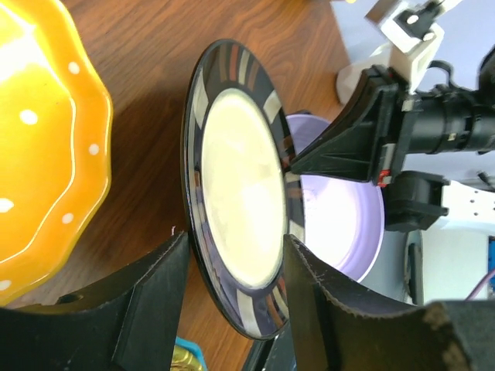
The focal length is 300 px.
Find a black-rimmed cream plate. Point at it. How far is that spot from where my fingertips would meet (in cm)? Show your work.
Where the fingertips would meet: pixel (235, 237), depth ≈ 14.8 cm
Black-rimmed cream plate: pixel (243, 196), depth ≈ 25.2 cm
Ahead = object depth - fingertip depth = 25.2 - 14.8 = 10.4 cm
Right of the fingertips ≈ 0.0 cm
Down from the fingertips ≈ -1.7 cm
Straight-line distance = √(ahead² + right² + down²) = √(10.4² + 0.0² + (-1.7)²) = 10.5 cm
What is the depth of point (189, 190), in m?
0.146
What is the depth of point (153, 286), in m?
0.090
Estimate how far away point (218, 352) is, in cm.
30.5
